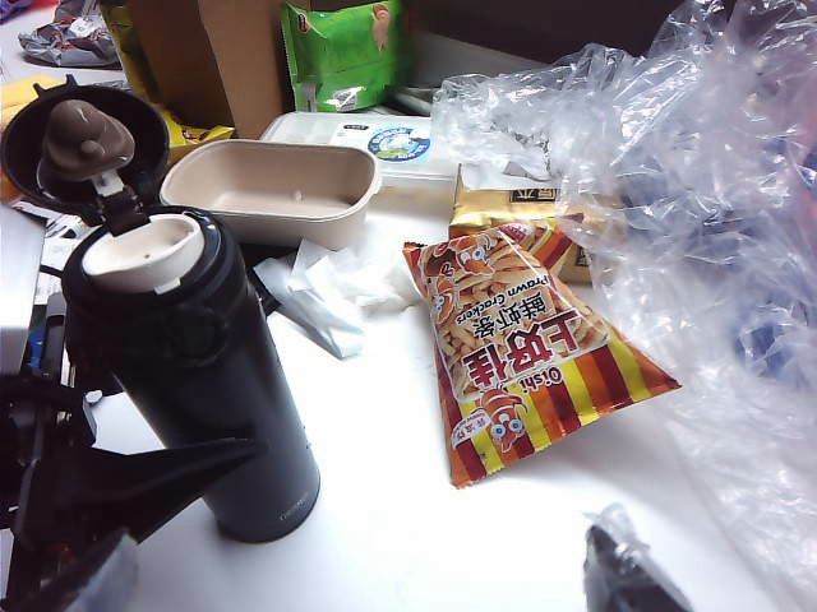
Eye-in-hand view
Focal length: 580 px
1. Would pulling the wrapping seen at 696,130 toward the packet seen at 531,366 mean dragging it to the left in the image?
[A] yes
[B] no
[A]
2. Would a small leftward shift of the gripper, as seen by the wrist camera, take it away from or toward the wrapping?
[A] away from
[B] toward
[A]
